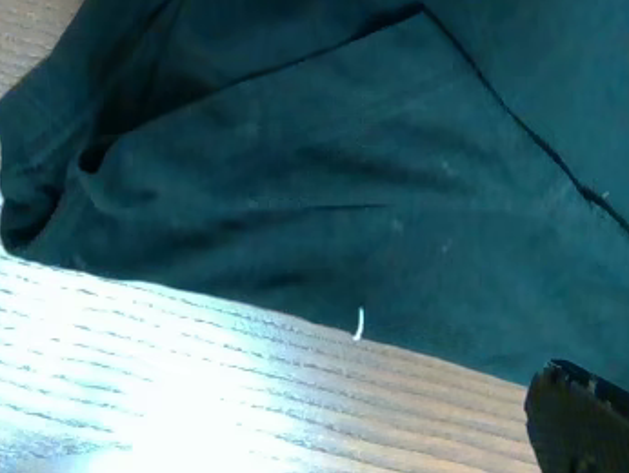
how far ahead along the gripper direction is the fabric near <380, 104>
Give it in centimetres. Return JSON.
Answer:
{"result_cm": 12.6}
Give the two-axis move, ignoring depth, that centers the gripper on the fabric near <380, 104>. Give it in centimetres. Return JSON. Count left and up as positive.
Answer:
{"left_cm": -4.5, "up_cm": 0.7}
